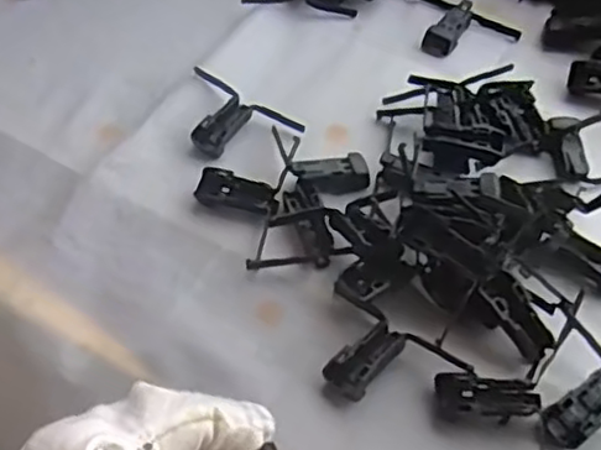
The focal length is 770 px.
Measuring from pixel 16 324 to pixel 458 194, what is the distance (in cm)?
24.5

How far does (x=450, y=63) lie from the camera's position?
0.54 m

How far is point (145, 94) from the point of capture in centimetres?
50.6

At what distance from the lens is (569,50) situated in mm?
539

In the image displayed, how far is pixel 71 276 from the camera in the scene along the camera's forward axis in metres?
0.41

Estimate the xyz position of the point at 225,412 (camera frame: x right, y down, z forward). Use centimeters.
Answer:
(-2.6, 6.5, 26.9)

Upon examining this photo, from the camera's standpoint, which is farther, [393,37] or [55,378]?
[393,37]

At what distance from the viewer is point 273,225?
427mm

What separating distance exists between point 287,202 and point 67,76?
187 millimetres

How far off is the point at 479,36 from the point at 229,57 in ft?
0.58

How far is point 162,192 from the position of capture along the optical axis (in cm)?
45.6

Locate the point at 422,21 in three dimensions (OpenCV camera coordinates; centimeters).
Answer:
(8.8, -14.7, 55.8)

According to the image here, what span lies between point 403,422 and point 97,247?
189 millimetres

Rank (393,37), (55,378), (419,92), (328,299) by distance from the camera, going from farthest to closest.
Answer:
(393,37) > (419,92) > (328,299) > (55,378)

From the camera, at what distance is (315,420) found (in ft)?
1.24

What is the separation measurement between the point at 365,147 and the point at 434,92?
0.06m

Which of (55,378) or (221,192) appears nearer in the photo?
(55,378)

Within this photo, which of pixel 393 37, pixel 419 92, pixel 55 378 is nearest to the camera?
pixel 55 378

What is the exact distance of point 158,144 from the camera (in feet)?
1.54

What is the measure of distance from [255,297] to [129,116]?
0.524 ft

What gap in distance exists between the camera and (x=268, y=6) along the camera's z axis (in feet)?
1.82

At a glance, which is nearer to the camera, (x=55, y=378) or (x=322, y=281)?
(x=55, y=378)

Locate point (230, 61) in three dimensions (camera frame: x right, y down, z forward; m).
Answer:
(-0.048, -0.113, 0.521)
